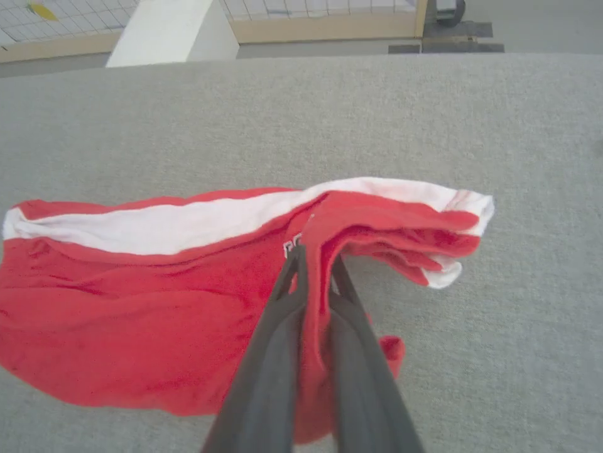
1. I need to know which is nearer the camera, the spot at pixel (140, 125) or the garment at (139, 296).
The garment at (139, 296) is nearer.
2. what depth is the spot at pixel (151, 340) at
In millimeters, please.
Roughly 182 mm.
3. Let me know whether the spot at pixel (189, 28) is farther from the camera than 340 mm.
Yes
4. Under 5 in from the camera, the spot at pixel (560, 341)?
No
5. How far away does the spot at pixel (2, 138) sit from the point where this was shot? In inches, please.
It's 12.9 in away.
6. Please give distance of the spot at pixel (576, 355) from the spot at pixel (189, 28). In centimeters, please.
~84.4 cm
